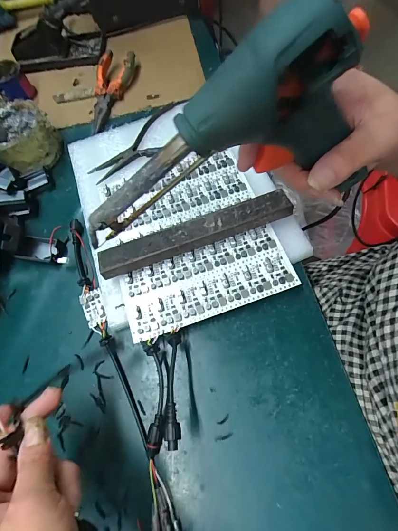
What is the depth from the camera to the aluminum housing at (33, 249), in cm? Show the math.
Opposite edges: (19, 245), (56, 252)
Physical size across the view ≈ 4.6 cm
Size in the image = √((56 - 19)² + (252 - 245)²) = 38 px
Focal length ≈ 300 px
Distance from the camera = focal length · physical size / size in the image = 300 · 4.6 / 38 = 36.3 cm
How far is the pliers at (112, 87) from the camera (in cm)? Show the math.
Opposite edges: (108, 50), (101, 132)
Physical size across the view ≈ 12.1 cm
Size in the image = √((108 - 101)² + (132 - 50)²) = 82 px
Distance from the camera = focal length · physical size / size in the image = 300 · 12.1 / 82 = 44.3 cm
